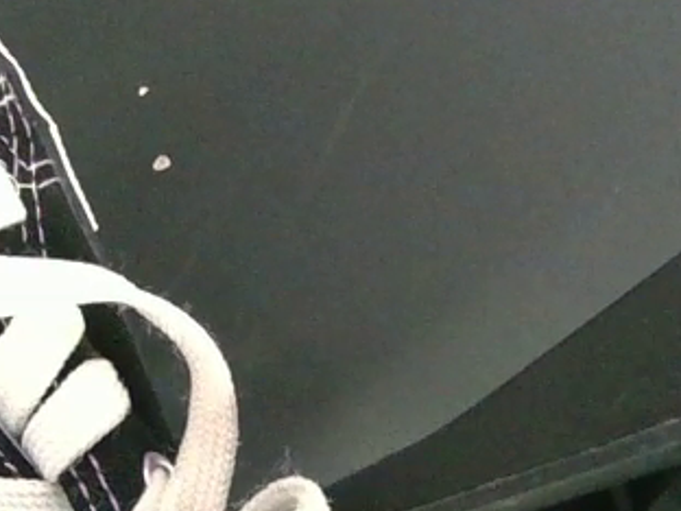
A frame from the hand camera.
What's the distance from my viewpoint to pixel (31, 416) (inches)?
4.5 in.
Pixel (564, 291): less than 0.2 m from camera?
No.
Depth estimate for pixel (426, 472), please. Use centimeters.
9.9 cm.
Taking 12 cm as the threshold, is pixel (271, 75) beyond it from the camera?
Yes.
